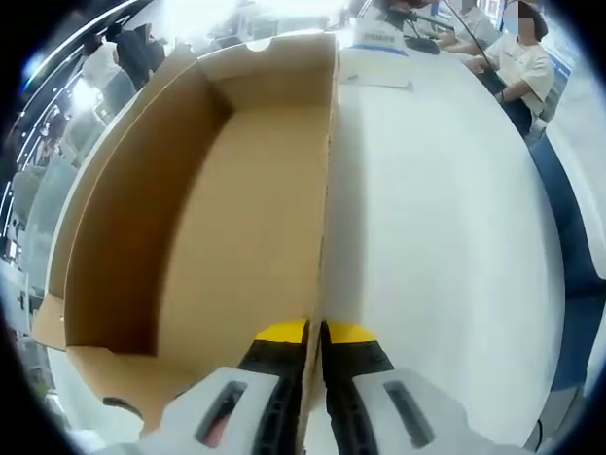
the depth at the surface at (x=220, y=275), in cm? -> 14.3 centimeters or so.
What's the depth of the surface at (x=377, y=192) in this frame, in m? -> Depth: 0.156 meters.
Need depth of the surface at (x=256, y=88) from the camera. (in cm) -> Maybe 19.0 centimeters.
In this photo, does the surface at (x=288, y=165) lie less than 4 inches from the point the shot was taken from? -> No.
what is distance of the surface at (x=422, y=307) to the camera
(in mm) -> The surface at (x=422, y=307) sits about 116 millimeters away.
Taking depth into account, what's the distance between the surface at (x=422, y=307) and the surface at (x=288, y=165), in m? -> Approximately 0.157 meters.
